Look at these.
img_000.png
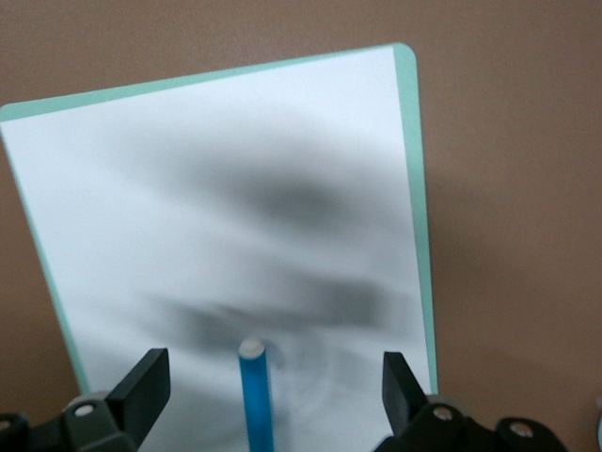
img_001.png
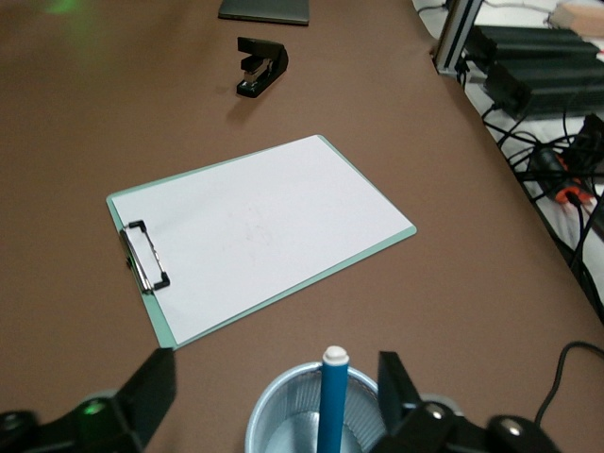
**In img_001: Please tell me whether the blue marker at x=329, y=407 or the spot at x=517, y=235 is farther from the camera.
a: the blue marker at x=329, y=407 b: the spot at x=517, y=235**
b

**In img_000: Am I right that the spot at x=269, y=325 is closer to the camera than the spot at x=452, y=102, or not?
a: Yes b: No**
b

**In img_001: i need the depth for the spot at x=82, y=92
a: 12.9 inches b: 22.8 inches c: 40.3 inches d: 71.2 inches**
b

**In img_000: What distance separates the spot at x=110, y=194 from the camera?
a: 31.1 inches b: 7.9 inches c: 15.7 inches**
b

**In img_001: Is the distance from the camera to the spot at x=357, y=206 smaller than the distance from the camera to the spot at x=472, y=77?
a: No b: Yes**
b

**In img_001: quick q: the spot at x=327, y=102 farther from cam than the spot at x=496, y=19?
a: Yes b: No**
b

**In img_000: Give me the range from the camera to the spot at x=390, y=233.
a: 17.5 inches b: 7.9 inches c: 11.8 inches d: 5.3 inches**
b

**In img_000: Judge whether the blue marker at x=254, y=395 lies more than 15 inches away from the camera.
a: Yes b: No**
b

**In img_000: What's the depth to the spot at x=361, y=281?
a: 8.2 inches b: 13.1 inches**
a

